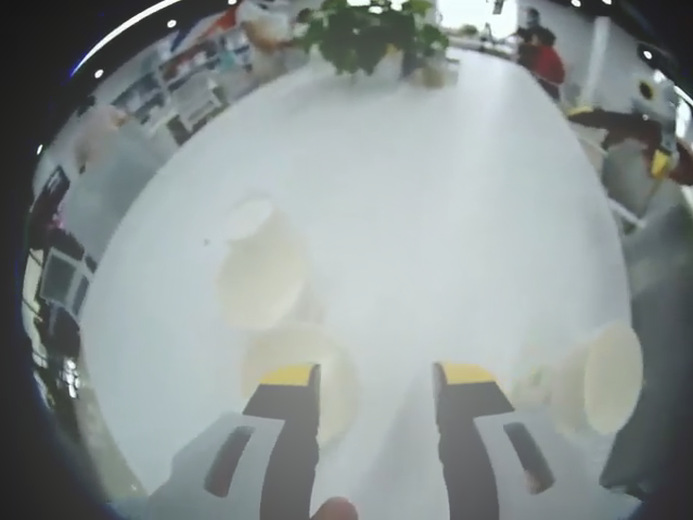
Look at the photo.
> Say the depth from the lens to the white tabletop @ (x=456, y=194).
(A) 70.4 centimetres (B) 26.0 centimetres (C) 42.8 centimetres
(B) 26.0 centimetres
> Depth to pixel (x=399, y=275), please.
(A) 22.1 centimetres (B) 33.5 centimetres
(A) 22.1 centimetres
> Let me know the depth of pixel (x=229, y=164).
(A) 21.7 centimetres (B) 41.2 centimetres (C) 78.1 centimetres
(B) 41.2 centimetres
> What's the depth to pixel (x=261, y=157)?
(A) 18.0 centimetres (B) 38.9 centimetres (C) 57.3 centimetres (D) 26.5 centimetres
(B) 38.9 centimetres
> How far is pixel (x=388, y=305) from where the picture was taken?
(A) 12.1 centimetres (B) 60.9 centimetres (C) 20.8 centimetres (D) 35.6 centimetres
(C) 20.8 centimetres
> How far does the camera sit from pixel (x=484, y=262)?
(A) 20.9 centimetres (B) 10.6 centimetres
(A) 20.9 centimetres
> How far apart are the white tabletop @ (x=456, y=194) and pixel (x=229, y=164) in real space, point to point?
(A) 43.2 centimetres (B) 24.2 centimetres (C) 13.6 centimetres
(A) 43.2 centimetres
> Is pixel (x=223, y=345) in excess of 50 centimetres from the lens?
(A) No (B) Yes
(A) No
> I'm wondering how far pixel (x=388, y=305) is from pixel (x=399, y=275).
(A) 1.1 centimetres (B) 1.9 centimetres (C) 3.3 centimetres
(C) 3.3 centimetres
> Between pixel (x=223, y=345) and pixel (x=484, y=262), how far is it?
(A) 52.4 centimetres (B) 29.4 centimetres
(B) 29.4 centimetres
